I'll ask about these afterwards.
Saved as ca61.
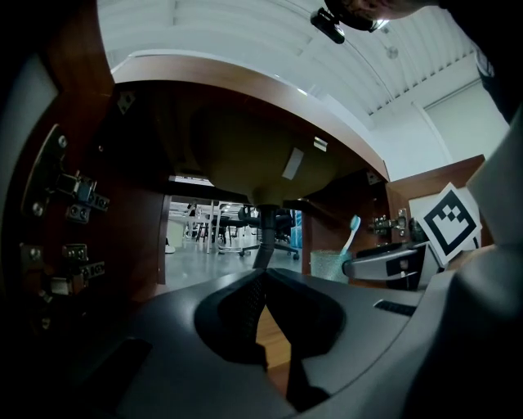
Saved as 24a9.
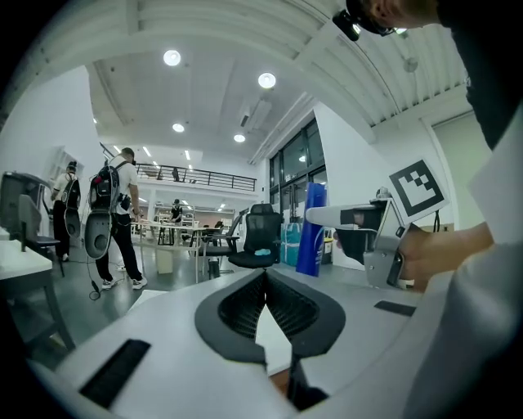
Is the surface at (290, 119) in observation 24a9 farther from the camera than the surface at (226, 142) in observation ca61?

Yep.

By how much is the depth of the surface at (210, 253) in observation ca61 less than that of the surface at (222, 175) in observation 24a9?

468.2 centimeters.

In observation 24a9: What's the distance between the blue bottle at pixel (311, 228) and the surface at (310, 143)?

456.8 centimeters.

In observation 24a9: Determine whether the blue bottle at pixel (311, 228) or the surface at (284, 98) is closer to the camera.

The blue bottle at pixel (311, 228).

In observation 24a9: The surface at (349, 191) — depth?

225.8 centimeters.

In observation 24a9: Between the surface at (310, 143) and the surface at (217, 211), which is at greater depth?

The surface at (217, 211).

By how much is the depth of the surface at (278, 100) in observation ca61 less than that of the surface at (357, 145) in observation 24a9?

193.6 centimeters.

